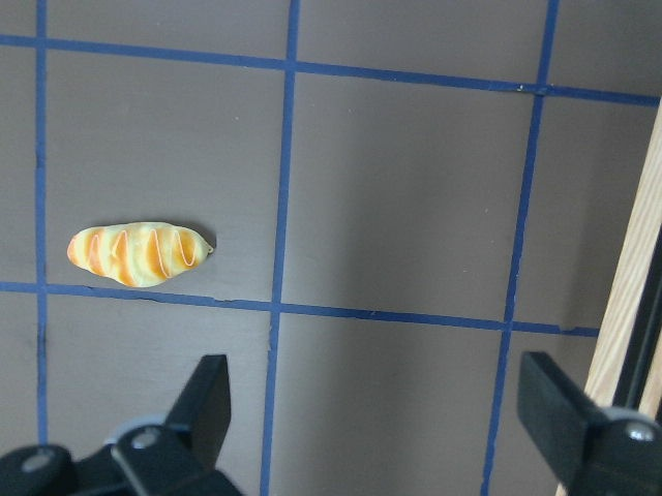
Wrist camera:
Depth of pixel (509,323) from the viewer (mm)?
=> 499 mm
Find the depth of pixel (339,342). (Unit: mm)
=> 501 mm
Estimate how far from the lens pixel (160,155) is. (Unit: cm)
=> 47.3 cm
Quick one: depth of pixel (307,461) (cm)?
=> 52.0 cm
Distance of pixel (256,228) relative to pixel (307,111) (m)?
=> 0.126 m
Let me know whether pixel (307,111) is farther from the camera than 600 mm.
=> no
